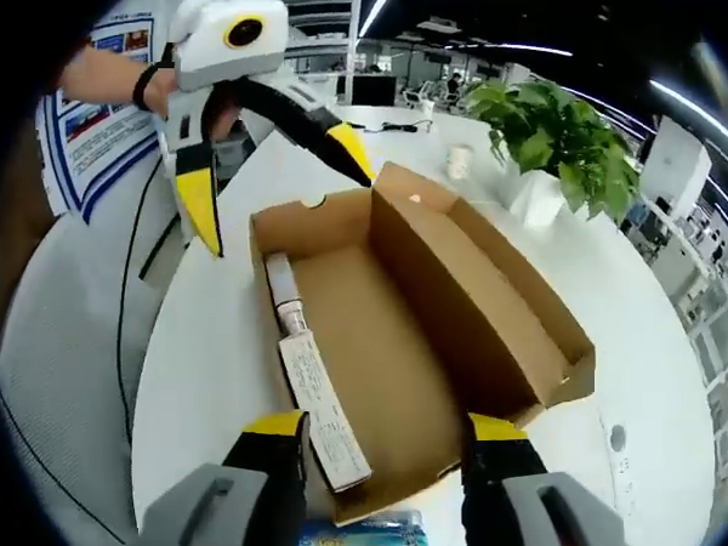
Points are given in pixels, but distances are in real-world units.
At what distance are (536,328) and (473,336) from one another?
0.109m

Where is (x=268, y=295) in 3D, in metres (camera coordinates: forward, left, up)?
(0.248, 0.098, -0.021)

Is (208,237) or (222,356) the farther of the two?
(222,356)

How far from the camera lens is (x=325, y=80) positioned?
1.581 meters

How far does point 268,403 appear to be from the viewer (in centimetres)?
20.6

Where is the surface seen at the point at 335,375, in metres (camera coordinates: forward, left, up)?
(0.226, 0.028, -0.096)

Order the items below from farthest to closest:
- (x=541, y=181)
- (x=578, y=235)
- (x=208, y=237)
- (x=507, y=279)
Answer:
(x=578, y=235), (x=541, y=181), (x=507, y=279), (x=208, y=237)

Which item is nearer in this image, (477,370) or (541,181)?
(477,370)

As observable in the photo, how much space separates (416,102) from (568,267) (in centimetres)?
451.6

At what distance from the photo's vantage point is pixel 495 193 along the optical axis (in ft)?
1.718

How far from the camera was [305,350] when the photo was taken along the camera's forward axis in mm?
179

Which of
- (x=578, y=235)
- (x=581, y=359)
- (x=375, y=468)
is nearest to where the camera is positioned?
(x=375, y=468)

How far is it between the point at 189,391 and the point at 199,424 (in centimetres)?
3.9

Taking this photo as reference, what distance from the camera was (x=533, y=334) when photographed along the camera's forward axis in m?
0.209

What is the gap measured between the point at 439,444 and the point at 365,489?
0.076 m

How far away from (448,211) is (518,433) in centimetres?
36.5

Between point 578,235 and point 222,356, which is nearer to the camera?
point 222,356

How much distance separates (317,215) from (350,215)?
0.137 feet

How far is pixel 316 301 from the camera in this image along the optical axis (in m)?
0.285

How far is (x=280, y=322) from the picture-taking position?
0.243 m

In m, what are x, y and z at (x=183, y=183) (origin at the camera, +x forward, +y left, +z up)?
(0.099, 0.091, 0.046)

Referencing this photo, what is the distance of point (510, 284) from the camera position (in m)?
0.292

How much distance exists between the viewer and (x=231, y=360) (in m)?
0.232
